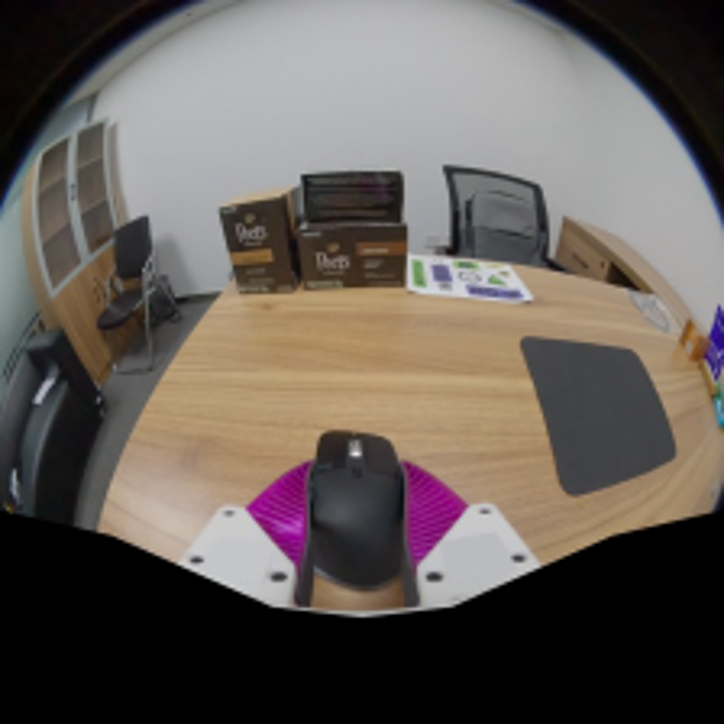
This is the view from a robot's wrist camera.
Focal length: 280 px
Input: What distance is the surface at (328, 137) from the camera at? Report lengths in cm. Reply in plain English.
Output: Measured from the camera, the surface at (328, 137) is 114.3 cm away.
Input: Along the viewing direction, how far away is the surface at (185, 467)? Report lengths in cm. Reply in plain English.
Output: Relative to the camera, the surface at (185, 467) sits at a depth of 20.5 cm.
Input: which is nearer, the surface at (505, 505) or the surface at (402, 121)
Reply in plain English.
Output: From the camera's viewpoint, the closer of the surface at (505, 505) and the surface at (402, 121) is the surface at (505, 505).
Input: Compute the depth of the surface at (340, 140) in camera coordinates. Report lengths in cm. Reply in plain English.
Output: The surface at (340, 140) appears at a camera distance of 115.6 cm.
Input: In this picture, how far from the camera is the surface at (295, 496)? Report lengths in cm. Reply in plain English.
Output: The picture puts the surface at (295, 496) at a depth of 11.0 cm.
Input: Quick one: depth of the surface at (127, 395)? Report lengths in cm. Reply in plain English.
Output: Along the camera's viewing axis, the surface at (127, 395) is 119.6 cm out.
